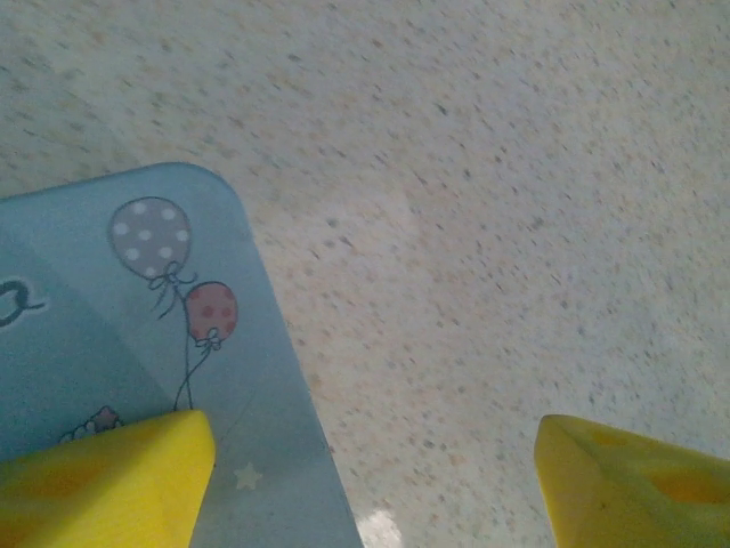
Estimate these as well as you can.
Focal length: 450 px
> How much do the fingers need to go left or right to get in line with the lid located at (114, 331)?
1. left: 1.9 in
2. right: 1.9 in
1
